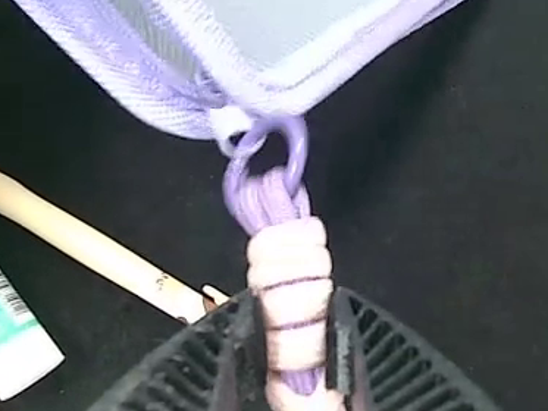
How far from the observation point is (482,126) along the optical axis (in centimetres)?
26.7

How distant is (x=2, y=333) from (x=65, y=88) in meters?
0.084

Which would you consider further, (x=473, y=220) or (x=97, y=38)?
(x=473, y=220)

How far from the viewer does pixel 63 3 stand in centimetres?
17.1

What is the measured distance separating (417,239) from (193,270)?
0.085 m

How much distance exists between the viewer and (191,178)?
238mm

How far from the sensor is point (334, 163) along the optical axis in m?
0.251

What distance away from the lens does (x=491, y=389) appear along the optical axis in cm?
23.8

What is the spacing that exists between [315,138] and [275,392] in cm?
13.5

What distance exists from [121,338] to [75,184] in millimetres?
53

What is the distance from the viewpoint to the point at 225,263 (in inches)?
9.12

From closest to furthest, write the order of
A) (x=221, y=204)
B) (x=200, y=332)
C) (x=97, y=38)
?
(x=200, y=332), (x=97, y=38), (x=221, y=204)

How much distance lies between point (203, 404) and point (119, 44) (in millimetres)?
101

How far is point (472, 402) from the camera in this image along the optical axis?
0.096 meters

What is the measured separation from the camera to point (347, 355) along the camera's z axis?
121 mm

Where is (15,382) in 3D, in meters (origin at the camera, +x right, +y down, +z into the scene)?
(-0.073, 0.051, 0.200)

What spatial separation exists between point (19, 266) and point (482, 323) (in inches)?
6.40

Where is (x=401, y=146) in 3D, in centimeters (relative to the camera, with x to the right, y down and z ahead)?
(5.0, -2.4, 25.8)

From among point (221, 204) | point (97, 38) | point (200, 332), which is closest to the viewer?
point (200, 332)

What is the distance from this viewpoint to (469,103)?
0.269 meters

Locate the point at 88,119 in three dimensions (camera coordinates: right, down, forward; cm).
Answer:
(-6.2, -2.9, 23.6)

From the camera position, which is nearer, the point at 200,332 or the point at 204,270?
the point at 200,332

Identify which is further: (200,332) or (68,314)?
(68,314)
